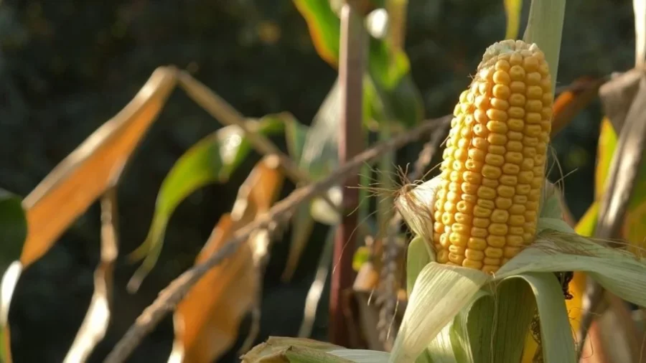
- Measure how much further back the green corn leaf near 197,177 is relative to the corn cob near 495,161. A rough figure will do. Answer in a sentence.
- The green corn leaf near 197,177 sits deeper in the scene than the corn cob near 495,161, by 50 centimeters.
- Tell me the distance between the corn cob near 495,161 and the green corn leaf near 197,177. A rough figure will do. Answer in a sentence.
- The real-world distance between the corn cob near 495,161 and the green corn leaf near 197,177 is approximately 55 centimeters.
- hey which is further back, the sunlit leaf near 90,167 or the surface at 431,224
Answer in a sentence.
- Comparing the sunlit leaf near 90,167 with the surface at 431,224, the object at greater depth is the sunlit leaf near 90,167.
